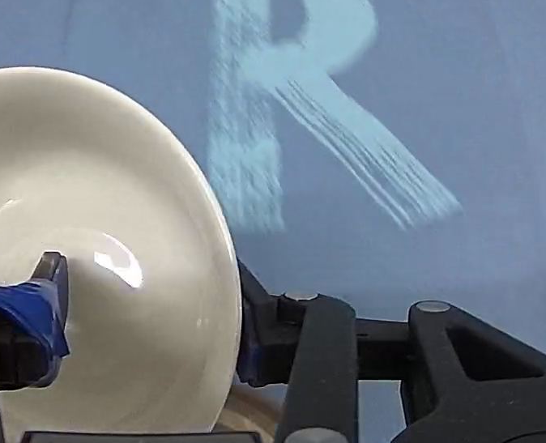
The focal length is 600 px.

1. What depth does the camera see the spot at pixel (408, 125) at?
29.3 centimeters.
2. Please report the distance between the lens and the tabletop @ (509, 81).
29.9 centimeters.
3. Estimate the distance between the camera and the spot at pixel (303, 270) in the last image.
26.6 centimeters.
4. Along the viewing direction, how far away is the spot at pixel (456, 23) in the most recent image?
31.8 centimeters.
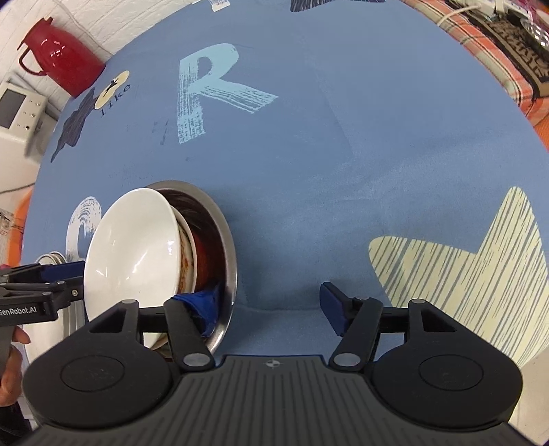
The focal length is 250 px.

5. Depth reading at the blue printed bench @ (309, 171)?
19.6 centimeters.
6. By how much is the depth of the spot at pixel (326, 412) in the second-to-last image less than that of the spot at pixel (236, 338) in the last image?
10.3 centimeters.
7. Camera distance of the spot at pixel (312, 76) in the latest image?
23.0 centimeters.
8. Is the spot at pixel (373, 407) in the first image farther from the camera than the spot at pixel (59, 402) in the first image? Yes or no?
Yes.
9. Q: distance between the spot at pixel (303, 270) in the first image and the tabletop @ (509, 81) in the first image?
14.9 centimeters.
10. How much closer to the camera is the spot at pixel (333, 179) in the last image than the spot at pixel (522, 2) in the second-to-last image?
13.3 centimeters.
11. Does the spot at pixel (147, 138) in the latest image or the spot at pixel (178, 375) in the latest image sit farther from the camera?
The spot at pixel (147, 138) in the latest image.
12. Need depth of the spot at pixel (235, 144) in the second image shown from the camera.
22.8 centimeters.
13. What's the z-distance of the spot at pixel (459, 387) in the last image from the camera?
3.8 centimeters.
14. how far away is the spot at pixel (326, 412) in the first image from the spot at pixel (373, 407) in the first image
16.3 centimeters.
